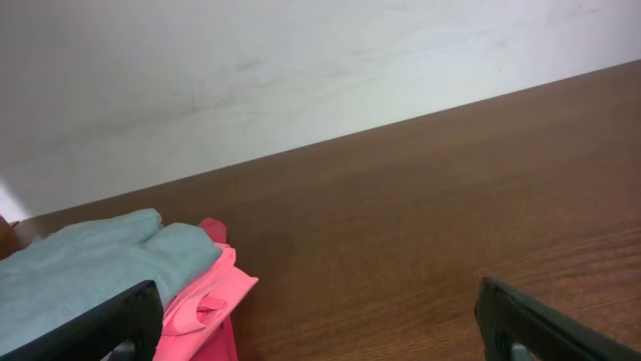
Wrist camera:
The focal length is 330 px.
**Question:** How far from the camera would you say pixel (x=395, y=228) is? Measure in centimetres.
**Answer:** 37.0

**Question:** How far from the camera would you say pixel (x=183, y=89) is? Measure in centimetres.
**Answer:** 55.7

**Question:** How far from the camera would you say pixel (x=442, y=338) is? Measure in centimetres.
**Answer:** 24.8

